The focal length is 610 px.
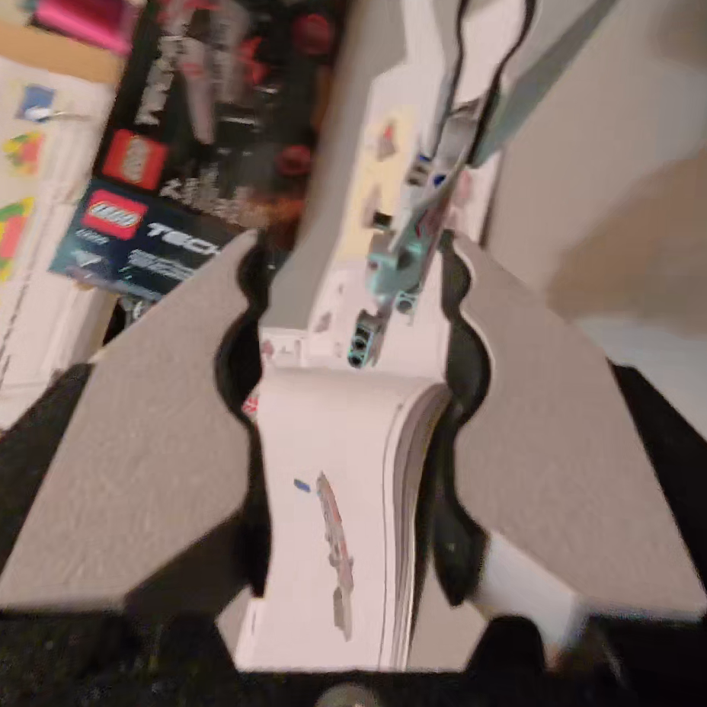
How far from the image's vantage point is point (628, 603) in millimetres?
65

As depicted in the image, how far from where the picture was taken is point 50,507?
7.4 cm

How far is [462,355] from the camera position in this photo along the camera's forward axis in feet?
0.355

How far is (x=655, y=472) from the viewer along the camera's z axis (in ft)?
0.259

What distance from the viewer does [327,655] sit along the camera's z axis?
28.5 cm

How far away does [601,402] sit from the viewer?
0.088 m

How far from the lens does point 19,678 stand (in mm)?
59
